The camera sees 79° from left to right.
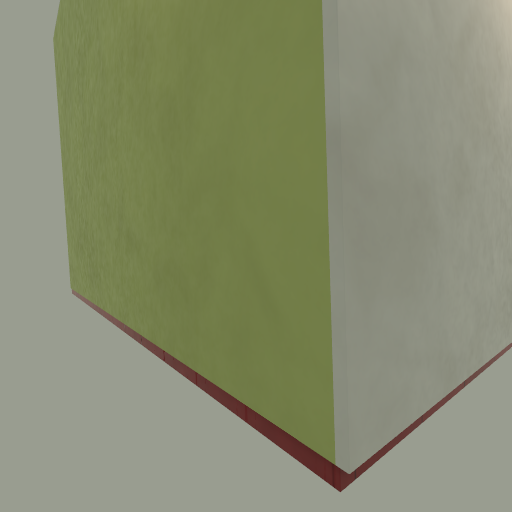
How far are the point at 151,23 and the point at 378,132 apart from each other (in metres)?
1.076

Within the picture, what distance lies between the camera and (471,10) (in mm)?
926

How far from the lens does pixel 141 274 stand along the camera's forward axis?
147.8 cm

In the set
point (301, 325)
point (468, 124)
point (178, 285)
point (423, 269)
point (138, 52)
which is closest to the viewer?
point (301, 325)

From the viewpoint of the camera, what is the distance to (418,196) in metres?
0.737

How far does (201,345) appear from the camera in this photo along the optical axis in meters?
1.031

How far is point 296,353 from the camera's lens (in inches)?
26.61

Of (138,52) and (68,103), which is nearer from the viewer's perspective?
(138,52)

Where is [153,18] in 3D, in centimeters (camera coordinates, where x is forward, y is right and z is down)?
(117.6, -38.8, -89.9)

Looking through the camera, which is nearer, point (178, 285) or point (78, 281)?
point (178, 285)

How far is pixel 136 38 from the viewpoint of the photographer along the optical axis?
1334mm

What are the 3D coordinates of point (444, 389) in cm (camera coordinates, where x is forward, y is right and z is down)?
(84.4, 51.2, 36.2)

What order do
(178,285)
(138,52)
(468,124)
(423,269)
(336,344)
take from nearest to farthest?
(336,344), (423,269), (468,124), (178,285), (138,52)

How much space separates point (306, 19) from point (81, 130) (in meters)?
2.388

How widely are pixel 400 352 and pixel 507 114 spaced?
3.515 feet

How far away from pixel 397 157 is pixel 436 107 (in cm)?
25.0

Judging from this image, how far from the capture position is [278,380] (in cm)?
72.9

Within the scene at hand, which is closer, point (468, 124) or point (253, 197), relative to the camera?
point (253, 197)

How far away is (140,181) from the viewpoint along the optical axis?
4.617 ft

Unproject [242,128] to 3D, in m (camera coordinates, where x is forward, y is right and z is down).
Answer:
(0.779, -0.034, -0.319)

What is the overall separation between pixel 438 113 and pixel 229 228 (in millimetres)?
616

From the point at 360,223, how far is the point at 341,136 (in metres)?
0.163

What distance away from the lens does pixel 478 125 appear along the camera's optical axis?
0.975 meters
